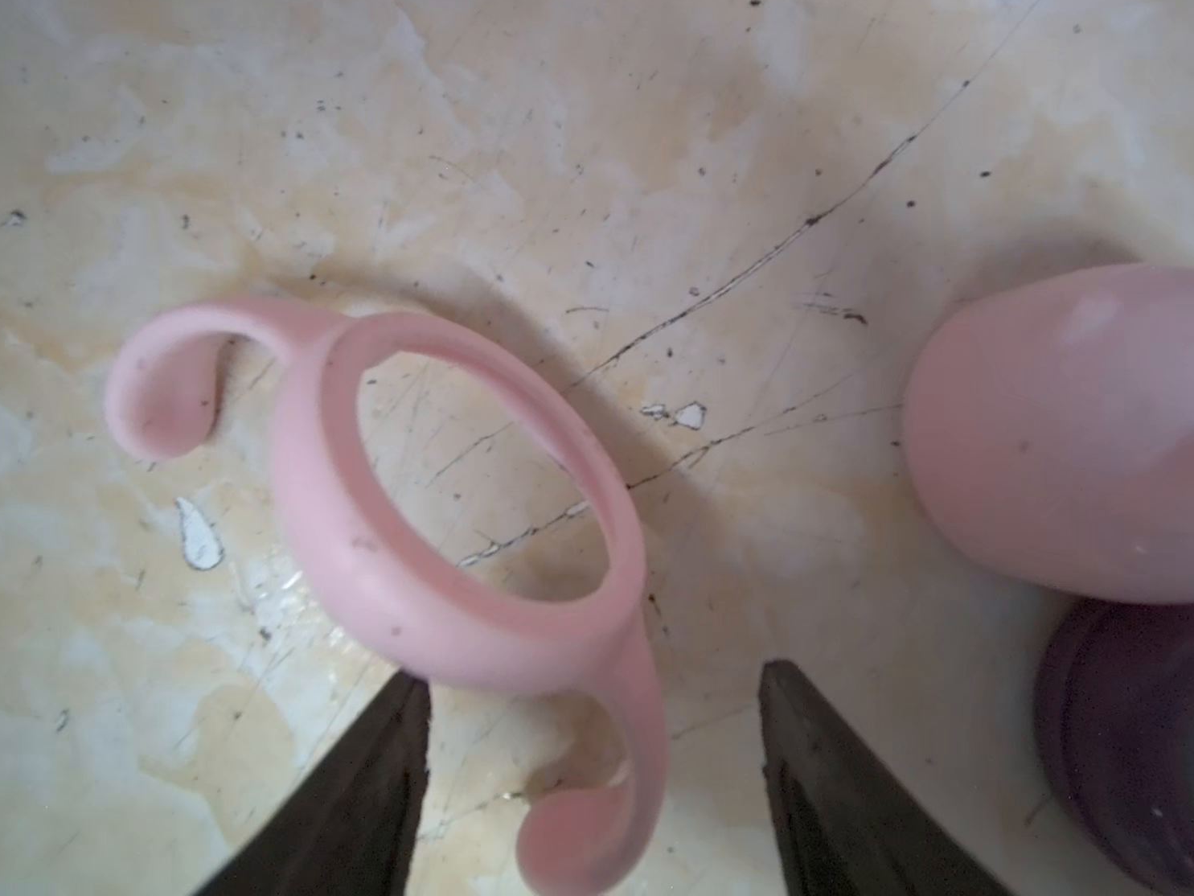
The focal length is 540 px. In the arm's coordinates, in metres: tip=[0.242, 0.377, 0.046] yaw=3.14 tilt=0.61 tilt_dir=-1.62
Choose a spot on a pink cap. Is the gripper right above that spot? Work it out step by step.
Pink cap: at (1115, 440)
Going straight down, the gripper lands at: (587, 656)
Error right in the image ≈ 0.090 m
Error up in the image ≈ 0.045 m
Image right, in the arm's axes = (cos(yaw), sin(yaw)) = (cos(3.14), sin(3.14)) = (-1.000, 0.002)
Image up, in the arm's axes = (-sin(yaw), cos(yaw)) = (-0.002, -1.000)
Move = error right × image right + error up × image up = 0.090 × (-1.000, 0.002) + 0.045 × (-0.002, -1.000) = (-0.090, -0.045) m
New position = tip + move = (0.242, 0.377) + (-0.090, -0.045) = (0.152, 0.332) m
Distance to move = √((-0.090)² + (-0.045)²) = 0.101 m
Lined up (within 0.02 m)? 0.101 ≥ 0.02, so no
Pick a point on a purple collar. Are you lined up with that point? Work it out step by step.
Purple collar: at (1189, 750)
Going straight down, the gripper lands at: (587, 656)
Error right in the image ≈ 0.125 m
Error up in the image ≈ -0.013 m
Image right, in the arm's axes = (cos(yaw), sin(yaw)) = (cos(3.14), sin(3.14)) = (-1.000, 0.002)
Image up, in the arm's axes = (-sin(yaw), cos(yaw)) = (-0.002, -1.000)
Move = error right × image right + error up × image up = 0.125 × (-1.000, 0.002) + (-0.013) × (-0.002, -1.000) = (-0.125, 0.013) m
New position = tip + move = (0.242, 0.377) + (-0.125, 0.013) = (0.117, 0.390) m
Distance to move = √((-0.125)² + 0.013²) = 0.126 m
Lined up (within 0.02 m)? 0.126 ≥ 0.02, so no
